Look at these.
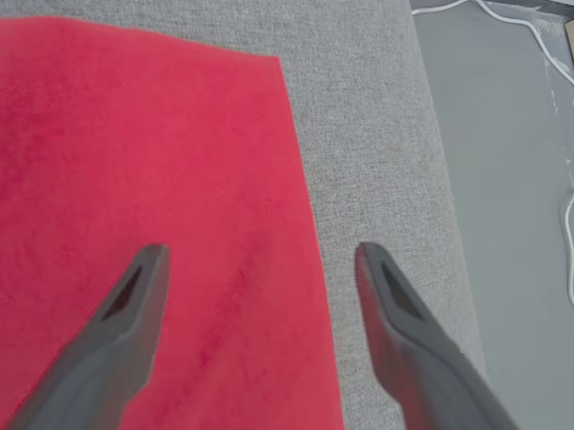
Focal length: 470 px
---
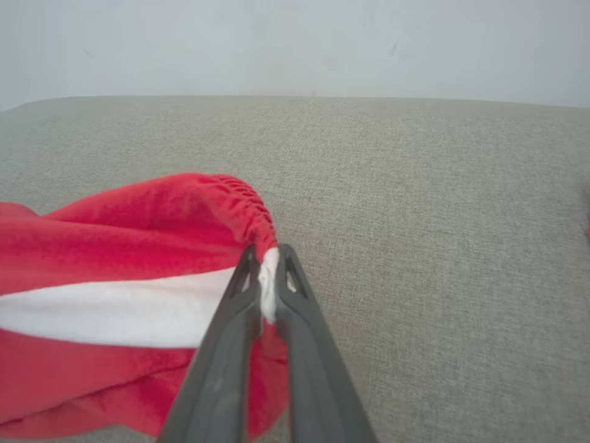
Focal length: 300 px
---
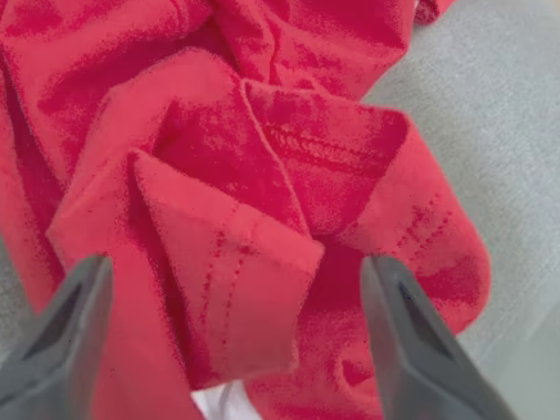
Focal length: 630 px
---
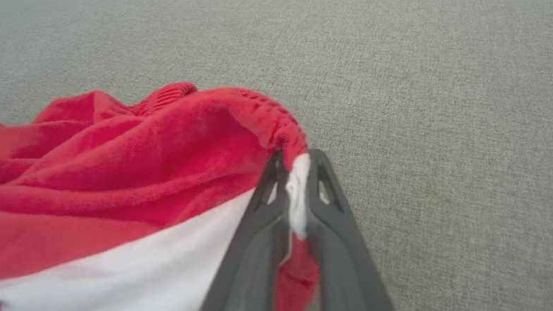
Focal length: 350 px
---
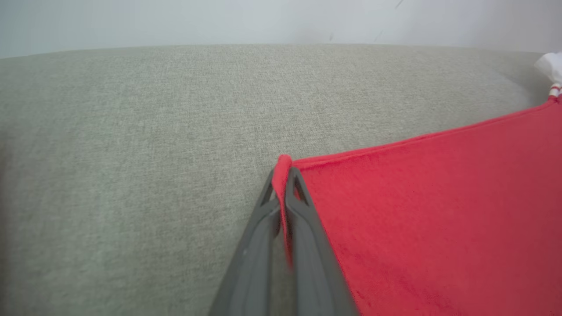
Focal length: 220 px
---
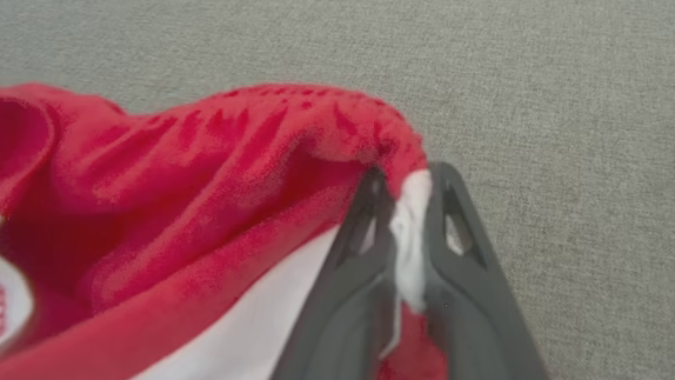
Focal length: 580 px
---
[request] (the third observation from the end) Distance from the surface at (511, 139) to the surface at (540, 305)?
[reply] ~7.3 cm.
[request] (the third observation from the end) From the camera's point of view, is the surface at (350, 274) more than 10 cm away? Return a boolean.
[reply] False
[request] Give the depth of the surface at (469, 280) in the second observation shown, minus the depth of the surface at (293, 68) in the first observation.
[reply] -6.5 cm.
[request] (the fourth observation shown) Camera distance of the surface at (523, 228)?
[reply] ~12.6 cm.
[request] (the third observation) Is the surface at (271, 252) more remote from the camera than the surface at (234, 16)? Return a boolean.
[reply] False
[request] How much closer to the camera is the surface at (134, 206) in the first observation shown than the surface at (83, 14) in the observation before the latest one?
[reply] 12.7 cm.
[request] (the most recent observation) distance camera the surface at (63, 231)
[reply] ~11.1 cm.
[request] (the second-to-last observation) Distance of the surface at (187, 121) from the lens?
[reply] ~12.9 cm.
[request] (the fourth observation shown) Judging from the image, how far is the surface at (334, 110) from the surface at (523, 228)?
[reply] ~9.9 cm.
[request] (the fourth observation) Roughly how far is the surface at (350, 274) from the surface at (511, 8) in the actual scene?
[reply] ~26.3 cm.
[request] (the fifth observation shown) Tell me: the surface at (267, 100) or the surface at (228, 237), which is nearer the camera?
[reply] The surface at (228, 237).
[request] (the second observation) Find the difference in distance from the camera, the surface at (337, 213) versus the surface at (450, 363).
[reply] ~5.8 cm.
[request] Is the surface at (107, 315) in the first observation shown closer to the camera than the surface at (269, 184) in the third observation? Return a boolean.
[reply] True
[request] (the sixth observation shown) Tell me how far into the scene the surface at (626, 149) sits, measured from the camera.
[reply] ~18.6 cm.
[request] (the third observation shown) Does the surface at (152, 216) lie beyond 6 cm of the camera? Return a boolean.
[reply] True
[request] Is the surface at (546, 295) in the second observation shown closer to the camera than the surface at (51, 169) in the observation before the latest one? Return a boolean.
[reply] False
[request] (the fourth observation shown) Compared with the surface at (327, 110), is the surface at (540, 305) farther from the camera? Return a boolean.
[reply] False
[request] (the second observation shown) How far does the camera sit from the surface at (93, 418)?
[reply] ~11.0 cm.
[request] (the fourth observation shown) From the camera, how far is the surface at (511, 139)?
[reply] ~15.0 cm.
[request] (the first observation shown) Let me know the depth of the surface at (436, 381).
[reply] ~7.3 cm.
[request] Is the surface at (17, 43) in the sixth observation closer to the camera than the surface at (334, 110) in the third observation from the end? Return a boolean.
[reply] False
